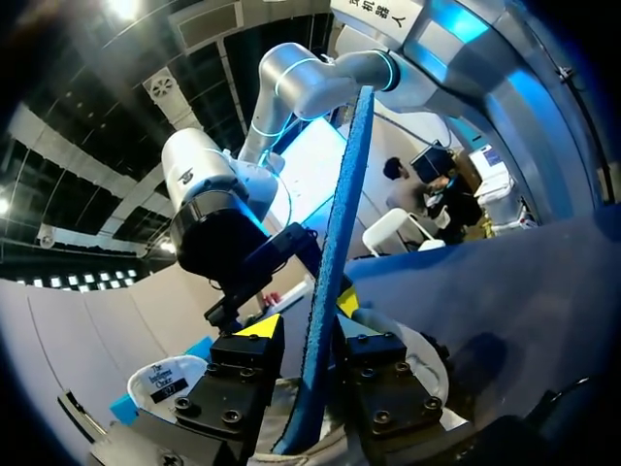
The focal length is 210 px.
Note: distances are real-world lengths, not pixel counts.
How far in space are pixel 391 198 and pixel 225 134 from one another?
4.096 m

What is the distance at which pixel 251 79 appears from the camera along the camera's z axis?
301.7 cm

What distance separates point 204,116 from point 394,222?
409.2 centimetres

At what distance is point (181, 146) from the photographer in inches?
9.29

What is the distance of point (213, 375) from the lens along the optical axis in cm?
6.2

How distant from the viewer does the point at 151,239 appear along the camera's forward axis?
492.3 cm

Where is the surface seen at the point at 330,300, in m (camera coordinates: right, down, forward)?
(0.009, 0.027, 0.086)

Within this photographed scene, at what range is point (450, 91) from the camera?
0.300m

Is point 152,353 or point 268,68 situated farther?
point 152,353

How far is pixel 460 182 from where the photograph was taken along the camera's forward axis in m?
1.781

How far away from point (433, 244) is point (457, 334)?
126.9 cm

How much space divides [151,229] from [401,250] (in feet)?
20.592

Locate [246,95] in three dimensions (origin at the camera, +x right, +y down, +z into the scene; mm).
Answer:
(-1296, -2961, 3398)

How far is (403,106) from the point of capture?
43.3cm

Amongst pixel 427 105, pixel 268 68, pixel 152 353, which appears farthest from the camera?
pixel 152 353

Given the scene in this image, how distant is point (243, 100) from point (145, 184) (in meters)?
2.887

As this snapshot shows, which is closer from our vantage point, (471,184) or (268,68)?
(268,68)

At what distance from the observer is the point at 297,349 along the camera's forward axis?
42.6 cm

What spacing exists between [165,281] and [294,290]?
174.7 cm

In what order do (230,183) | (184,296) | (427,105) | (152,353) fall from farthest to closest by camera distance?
(184,296) > (152,353) > (427,105) > (230,183)

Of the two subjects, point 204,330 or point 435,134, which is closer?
point 435,134

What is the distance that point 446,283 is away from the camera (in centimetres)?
25.6

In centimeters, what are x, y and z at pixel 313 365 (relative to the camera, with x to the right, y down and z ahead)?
(0.2, 5.6, 7.8)
